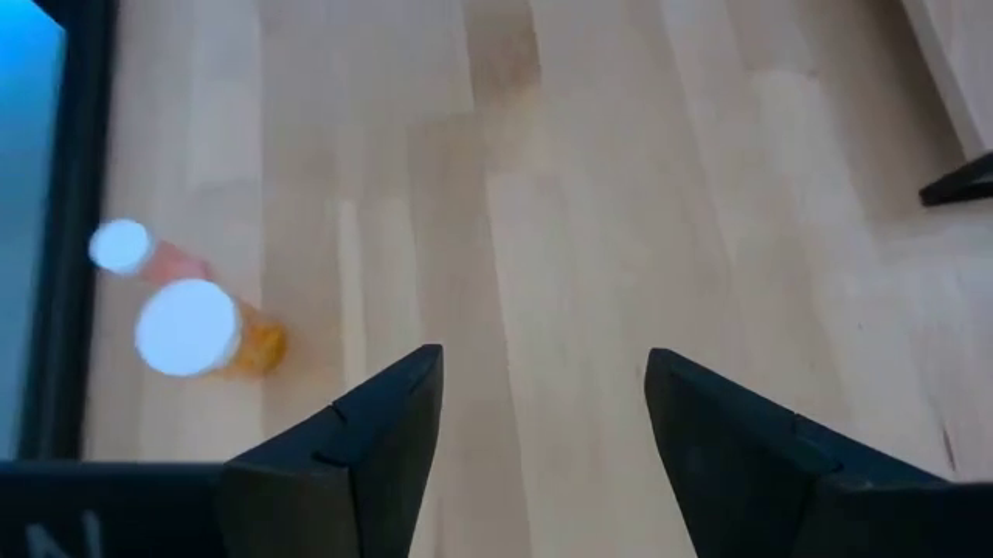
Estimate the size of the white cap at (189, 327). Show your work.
Physical size ≈ 4.7 cm
Endpoints: (135, 327), (239, 327)
Size in pixels = 239 − 135 = 104 px
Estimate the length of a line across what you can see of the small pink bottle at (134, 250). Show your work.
Physical size ≈ 6.4 cm
Endpoints: (92, 236), (209, 275)
Size in pixels = √((209 − 92)² + (275 − 236)²) = 123 px
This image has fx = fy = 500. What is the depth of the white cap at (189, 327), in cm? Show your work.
Depth = focal length × physical size ÷ size in pixels = 500 × 4.7 ÷ 104 = 22.6 cm
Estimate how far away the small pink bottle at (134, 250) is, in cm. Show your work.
Depth = focal length × physical size ÷ size in pixels = 500 × 6.4 ÷ 123 = 26.0 cm
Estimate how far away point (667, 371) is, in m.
0.094
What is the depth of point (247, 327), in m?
0.243
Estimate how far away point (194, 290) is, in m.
0.232
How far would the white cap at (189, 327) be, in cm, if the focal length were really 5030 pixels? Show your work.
Depth = focal length × physical size ÷ size in pixels = 5030 × 4.7 ÷ 104 = 227.3 cm
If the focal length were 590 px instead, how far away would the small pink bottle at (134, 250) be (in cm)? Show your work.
Depth = focal length × physical size ÷ size in pixels = 590 × 6.4 ÷ 123 = 30.7 cm
